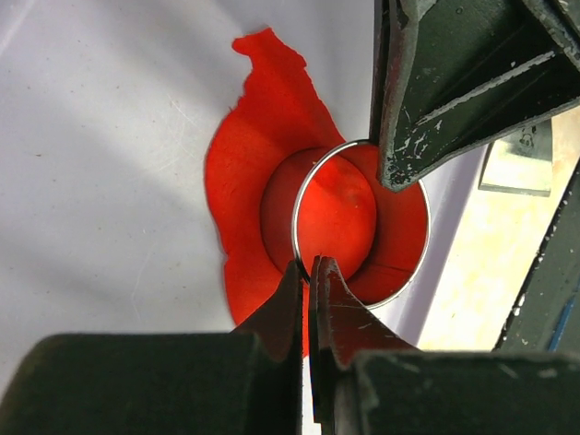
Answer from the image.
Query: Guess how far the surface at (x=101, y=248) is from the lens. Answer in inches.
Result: 5.6 inches.
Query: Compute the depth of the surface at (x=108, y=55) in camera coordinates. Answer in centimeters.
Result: 14.0 centimeters.
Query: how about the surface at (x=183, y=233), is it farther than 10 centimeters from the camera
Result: Yep.
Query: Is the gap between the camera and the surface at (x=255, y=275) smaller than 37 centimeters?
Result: Yep.
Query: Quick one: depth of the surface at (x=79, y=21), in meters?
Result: 0.135 meters.
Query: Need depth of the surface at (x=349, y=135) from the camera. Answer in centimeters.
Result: 19.3 centimeters.
